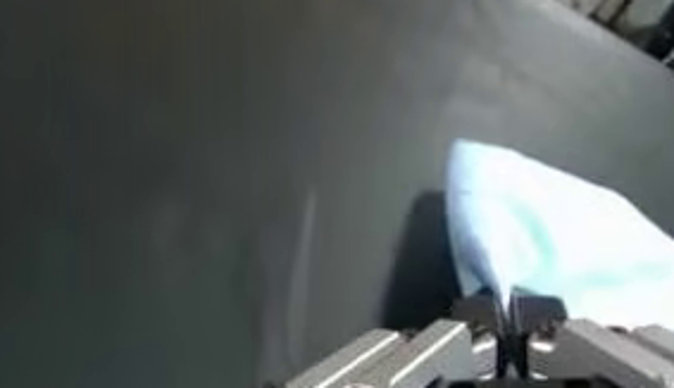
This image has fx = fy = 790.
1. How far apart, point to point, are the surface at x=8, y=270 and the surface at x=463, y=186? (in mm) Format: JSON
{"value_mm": 138}
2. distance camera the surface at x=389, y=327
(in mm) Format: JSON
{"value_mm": 221}
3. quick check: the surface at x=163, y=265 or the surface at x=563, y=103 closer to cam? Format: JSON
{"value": "surface at x=163, y=265"}
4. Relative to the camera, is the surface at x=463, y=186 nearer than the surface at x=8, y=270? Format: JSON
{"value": false}
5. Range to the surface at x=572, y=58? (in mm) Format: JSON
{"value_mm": 484}
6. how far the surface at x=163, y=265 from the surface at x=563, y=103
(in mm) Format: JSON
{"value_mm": 275}
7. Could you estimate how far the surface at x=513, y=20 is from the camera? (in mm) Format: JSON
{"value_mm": 486}
